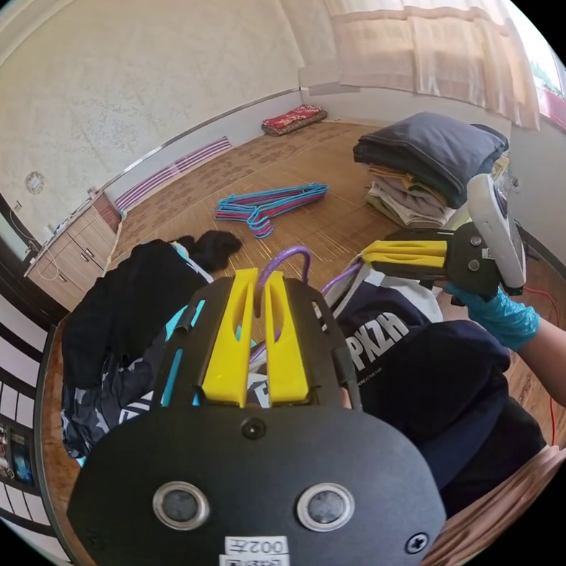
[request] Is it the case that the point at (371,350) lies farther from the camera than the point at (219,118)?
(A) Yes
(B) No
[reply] B
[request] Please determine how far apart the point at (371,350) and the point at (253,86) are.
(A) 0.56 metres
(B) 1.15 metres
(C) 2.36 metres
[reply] C
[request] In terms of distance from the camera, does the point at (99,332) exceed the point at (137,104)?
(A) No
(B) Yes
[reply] A
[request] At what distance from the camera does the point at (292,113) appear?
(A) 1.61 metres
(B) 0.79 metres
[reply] A
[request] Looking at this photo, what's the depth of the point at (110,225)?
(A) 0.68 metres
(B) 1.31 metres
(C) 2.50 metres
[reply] B
